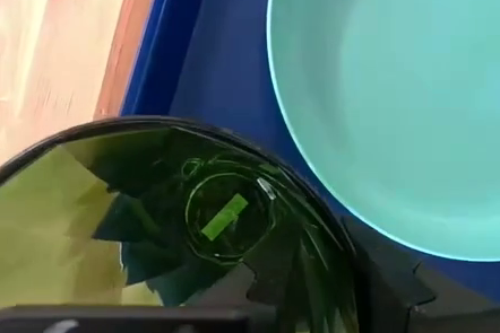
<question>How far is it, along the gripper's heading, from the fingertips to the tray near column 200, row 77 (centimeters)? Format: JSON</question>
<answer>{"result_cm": 14.1}</answer>
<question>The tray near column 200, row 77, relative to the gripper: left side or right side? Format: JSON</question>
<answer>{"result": "left"}</answer>
